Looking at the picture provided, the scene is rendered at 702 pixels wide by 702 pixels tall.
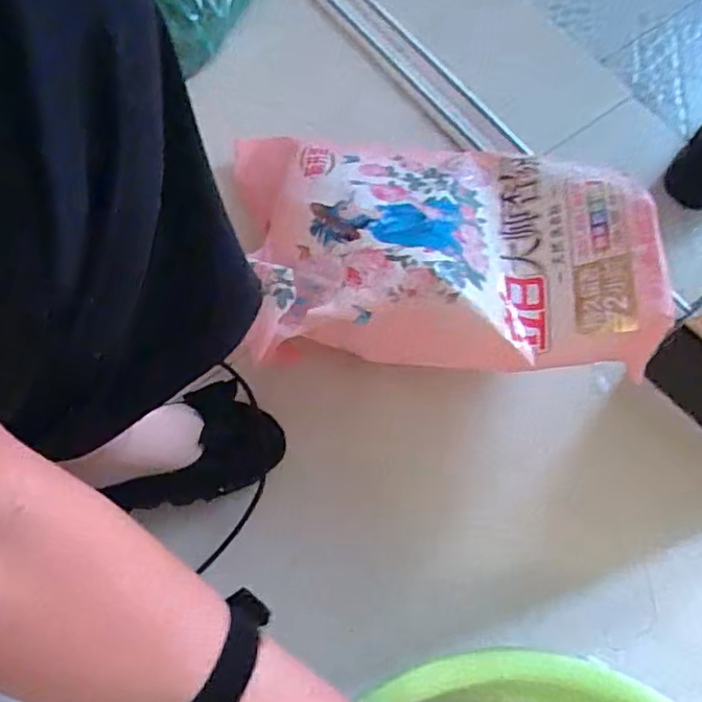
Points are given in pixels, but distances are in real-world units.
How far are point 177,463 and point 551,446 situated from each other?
1.092 feet

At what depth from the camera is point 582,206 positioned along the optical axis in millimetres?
551

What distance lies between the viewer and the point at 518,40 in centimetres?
111.3

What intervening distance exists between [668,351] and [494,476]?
193mm

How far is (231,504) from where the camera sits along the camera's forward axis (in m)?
0.556

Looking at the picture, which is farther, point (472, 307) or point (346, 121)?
point (346, 121)

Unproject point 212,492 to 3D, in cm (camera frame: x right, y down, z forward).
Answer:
(-12.0, 12.3, 54.3)

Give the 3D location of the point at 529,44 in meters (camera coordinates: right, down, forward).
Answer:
(0.319, -0.548, 1.121)

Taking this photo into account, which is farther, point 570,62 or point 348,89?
point 570,62

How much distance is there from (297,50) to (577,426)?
61.8 centimetres

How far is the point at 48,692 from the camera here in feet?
0.841

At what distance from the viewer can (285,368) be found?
0.571 metres

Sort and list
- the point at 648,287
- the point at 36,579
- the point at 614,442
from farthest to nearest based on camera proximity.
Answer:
1. the point at 614,442
2. the point at 648,287
3. the point at 36,579

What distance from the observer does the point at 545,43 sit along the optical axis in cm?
110.3

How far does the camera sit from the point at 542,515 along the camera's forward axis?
0.569 meters

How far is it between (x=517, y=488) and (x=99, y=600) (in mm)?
404

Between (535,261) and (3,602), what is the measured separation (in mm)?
467

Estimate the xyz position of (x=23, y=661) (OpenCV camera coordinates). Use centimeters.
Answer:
(-12.8, 12.2, 24.5)

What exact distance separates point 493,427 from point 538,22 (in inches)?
32.82

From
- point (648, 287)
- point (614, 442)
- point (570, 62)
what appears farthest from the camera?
point (570, 62)

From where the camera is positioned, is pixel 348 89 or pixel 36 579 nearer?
pixel 36 579

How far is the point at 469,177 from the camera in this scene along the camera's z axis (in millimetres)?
621

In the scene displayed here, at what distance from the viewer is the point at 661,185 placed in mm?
699
